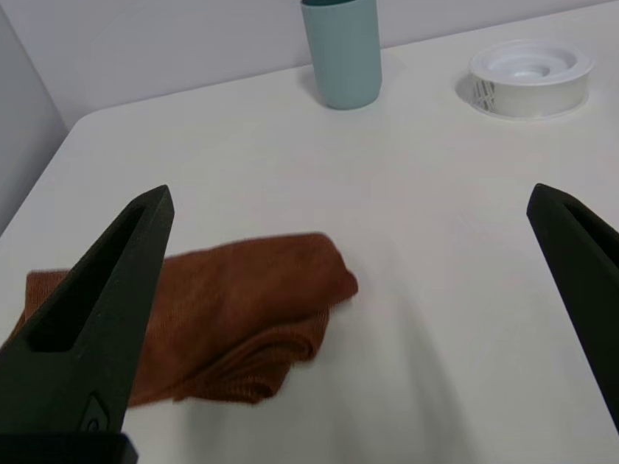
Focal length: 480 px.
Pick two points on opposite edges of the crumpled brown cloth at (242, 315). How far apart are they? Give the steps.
Actual span ≈ 9.3 cm
Endpoints: (241, 241), (244, 402)
Span in pixels = sqrt((244 - 241)^2 + (402 - 241)^2) = 161 px
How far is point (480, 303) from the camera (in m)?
0.27
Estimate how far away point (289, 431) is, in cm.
22.5
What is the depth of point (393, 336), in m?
0.26
